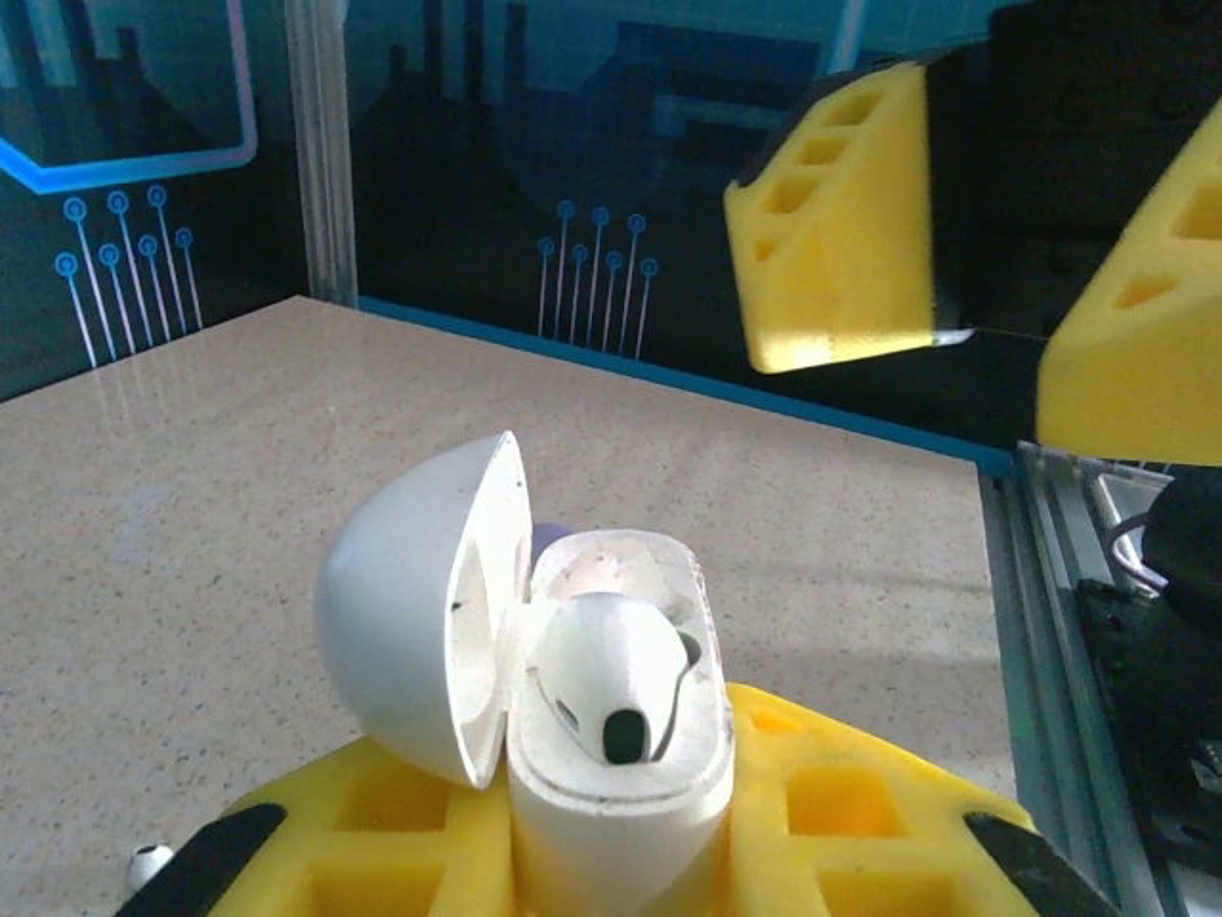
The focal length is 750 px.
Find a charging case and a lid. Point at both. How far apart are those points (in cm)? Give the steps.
Charging case: at (440, 621), depth ≈ 5.7 cm
Lid: at (426, 568), depth ≈ 6.1 cm
Gap in the image plane ≈ 0.4 cm
Depth gap = 6.1 − 5.7 = 0.4 cm
Total distance = √(gap in the image plane² + depth gap²) = √(0.4² + 0.4²) = 0.6 cm
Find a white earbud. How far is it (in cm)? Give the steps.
Location: (613, 660)
Edges: (584, 747), (635, 599)
Size in the image = √((635 − 584)² + (747 − 599)²) = 157 px
Real size ≈ 1.4 cm
Distance from the camera = focal length × real size / size in the image = 750 × 1.4 / 157 = 6.7 cm
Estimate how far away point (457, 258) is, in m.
0.791
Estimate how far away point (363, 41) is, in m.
0.723
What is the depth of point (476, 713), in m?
0.063
